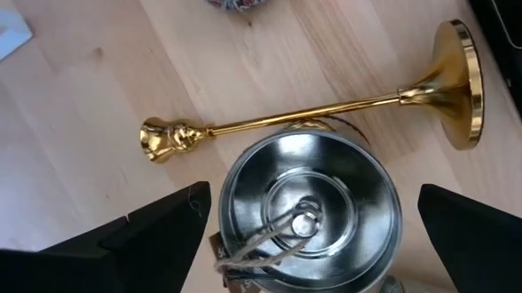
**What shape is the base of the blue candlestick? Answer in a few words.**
The candlestick is gold; its base is round.

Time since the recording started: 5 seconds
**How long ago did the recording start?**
The recording started 5 seconds ago.

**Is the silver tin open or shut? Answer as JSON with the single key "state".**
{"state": "open"}

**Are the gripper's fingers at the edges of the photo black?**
Yes, the gripper's fingers are black.

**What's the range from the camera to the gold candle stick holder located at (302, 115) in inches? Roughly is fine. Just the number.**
8

